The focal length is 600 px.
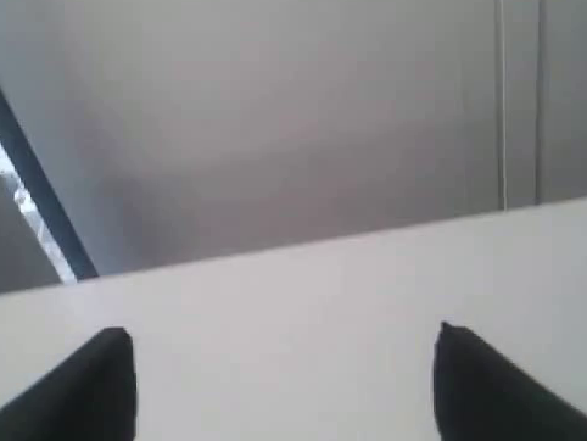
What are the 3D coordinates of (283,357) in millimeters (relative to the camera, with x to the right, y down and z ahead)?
(-9, 123, 543)

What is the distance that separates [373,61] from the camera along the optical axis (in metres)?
0.886

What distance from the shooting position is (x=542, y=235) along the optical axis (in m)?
0.617

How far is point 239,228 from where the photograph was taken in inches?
41.45

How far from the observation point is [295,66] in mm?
889

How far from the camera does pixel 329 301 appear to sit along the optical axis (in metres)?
0.596

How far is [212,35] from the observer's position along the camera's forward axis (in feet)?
2.839

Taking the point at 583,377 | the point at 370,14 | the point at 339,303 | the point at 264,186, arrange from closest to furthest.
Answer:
the point at 583,377 < the point at 339,303 < the point at 370,14 < the point at 264,186

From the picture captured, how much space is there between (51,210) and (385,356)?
70.2 centimetres

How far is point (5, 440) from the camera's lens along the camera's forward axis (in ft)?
0.257

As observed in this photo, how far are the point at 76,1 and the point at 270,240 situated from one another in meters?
0.491

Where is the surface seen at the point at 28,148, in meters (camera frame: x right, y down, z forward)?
(-0.427, -0.117, 0.958)

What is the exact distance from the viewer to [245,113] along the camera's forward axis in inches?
36.71

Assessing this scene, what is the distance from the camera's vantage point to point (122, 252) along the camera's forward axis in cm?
109.2

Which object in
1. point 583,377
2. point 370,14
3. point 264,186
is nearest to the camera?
point 583,377

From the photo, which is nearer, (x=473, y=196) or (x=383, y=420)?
(x=383, y=420)

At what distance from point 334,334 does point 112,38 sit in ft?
1.876

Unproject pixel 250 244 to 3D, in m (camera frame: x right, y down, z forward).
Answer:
(-0.078, 0.043, 1.071)

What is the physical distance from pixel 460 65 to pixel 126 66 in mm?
498

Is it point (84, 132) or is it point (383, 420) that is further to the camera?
point (84, 132)

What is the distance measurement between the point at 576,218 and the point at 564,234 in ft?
0.107

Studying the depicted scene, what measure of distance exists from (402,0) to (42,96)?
55.8 cm
